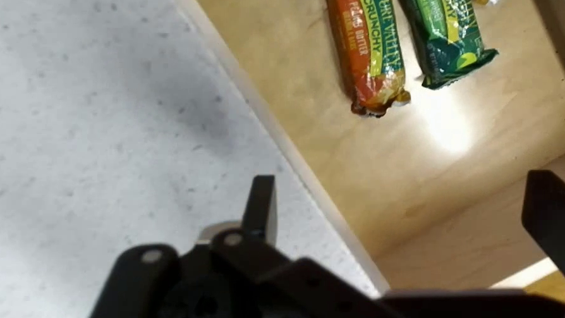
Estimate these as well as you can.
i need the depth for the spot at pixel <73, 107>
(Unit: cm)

Roughly 18.8 centimeters

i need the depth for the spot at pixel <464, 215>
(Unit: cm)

Roughly 36.2 centimeters

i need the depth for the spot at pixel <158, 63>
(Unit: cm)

Roughly 18.1 centimeters

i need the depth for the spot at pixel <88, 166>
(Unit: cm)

Roughly 19.6 centimeters

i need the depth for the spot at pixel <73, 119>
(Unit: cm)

Roughly 18.9 centimeters

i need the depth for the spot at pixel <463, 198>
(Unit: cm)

Roughly 36.4 centimeters

